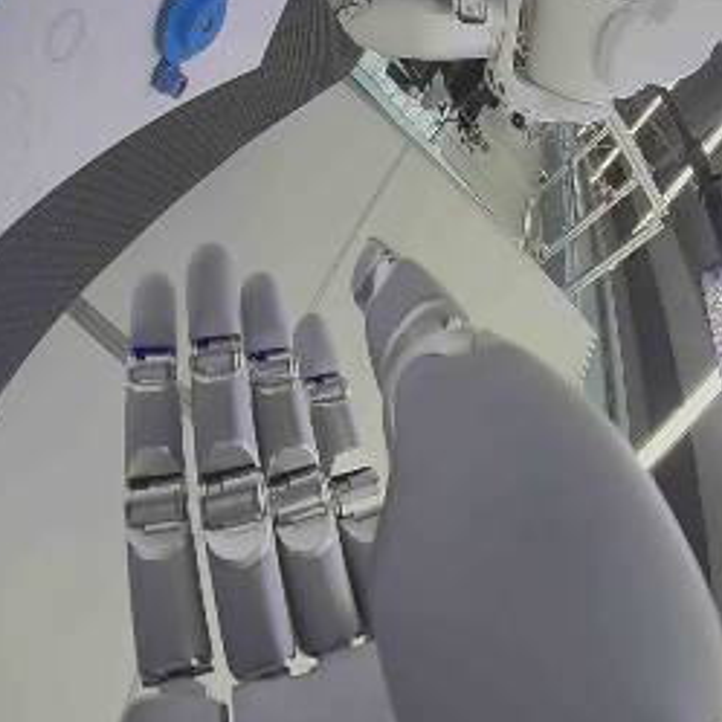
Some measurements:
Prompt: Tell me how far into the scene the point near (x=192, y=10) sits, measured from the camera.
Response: approx. 8.8 inches

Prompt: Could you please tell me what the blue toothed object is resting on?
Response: A white surface

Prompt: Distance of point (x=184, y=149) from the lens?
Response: approx. 15.5 inches

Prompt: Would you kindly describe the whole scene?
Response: A grey robotic hand with four jointed fingers and a thumb reaches out over pale panels. A blue toothed object lies on a white surface at the upper left, beside a dark textured band. White robotic parts and metal framing are visible at the upper right.

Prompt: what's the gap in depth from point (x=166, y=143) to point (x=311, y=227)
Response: approx. 41.1 inches

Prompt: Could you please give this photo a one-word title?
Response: Robotics

